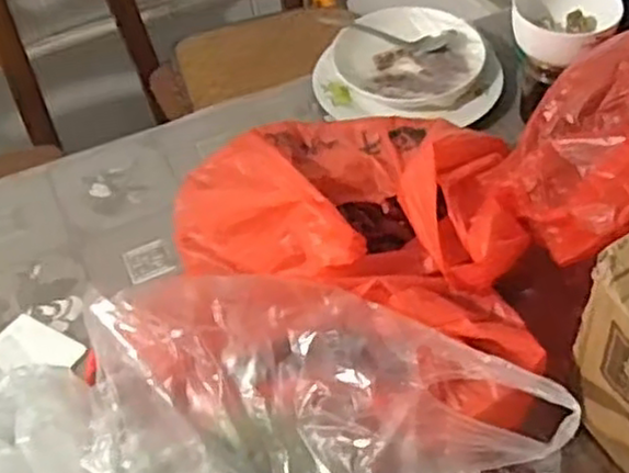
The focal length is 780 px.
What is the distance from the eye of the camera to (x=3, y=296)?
0.793 m

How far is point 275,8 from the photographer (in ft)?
5.651

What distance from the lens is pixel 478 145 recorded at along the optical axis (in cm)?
72.8

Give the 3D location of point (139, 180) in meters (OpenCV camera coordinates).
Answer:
(-0.185, -0.060, 0.881)

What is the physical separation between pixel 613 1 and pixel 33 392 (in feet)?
2.079

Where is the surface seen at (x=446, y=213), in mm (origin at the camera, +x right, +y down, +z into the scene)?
(110, -19, 637)

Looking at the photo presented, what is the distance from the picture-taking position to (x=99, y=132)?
6.053ft

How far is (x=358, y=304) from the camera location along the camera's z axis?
1.842ft

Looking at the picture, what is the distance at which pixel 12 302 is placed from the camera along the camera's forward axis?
2.586 feet

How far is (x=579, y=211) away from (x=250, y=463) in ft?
0.991

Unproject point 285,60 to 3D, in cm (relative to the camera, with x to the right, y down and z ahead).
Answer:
(-5.8, -38.6, 175.3)

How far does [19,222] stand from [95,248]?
4.93 inches

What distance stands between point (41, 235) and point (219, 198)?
10.97 inches

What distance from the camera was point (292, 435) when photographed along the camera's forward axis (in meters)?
0.540

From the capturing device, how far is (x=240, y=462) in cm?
51.8

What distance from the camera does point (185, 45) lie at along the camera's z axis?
171.7 centimetres

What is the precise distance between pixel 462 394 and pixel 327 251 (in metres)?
0.149
